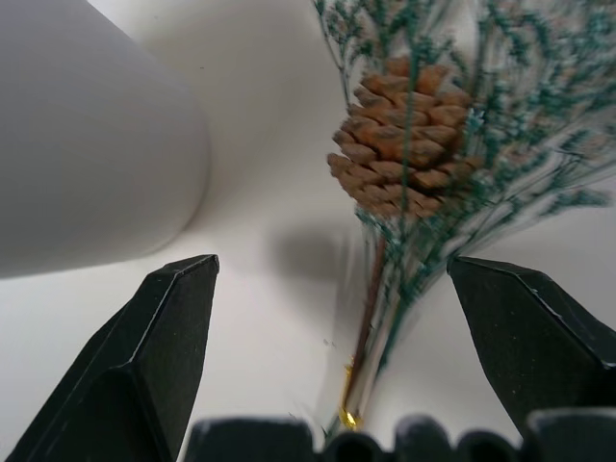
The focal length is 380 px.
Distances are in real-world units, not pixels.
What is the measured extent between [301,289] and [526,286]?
0.226ft

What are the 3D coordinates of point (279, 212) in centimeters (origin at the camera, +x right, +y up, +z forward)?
(-0.8, 0.6, 12.7)

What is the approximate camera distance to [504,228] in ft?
0.352

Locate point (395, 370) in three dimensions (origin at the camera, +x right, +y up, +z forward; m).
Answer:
(0.028, -0.043, 0.117)

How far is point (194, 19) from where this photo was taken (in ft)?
0.436

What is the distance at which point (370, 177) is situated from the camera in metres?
0.093

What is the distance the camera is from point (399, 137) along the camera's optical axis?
0.287ft

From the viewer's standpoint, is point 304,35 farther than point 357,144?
Yes

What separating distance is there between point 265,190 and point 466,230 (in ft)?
0.209

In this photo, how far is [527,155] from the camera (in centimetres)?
9.7

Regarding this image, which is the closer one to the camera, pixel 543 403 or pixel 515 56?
pixel 543 403

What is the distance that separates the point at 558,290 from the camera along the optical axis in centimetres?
7.2

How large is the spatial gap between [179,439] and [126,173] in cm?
5.8

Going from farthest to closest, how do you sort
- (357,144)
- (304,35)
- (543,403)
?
(304,35) → (357,144) → (543,403)

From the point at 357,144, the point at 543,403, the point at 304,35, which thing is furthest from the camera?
the point at 304,35

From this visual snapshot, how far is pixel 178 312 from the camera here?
7.3 centimetres

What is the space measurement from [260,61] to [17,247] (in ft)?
0.296

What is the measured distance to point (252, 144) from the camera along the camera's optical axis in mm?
128

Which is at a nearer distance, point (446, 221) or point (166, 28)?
point (446, 221)

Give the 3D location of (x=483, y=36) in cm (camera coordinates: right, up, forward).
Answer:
(4.6, 5.0, 9.7)

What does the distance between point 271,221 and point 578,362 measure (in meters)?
0.090

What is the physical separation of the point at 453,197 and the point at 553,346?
43 mm

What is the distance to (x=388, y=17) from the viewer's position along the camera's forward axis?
10.7 centimetres
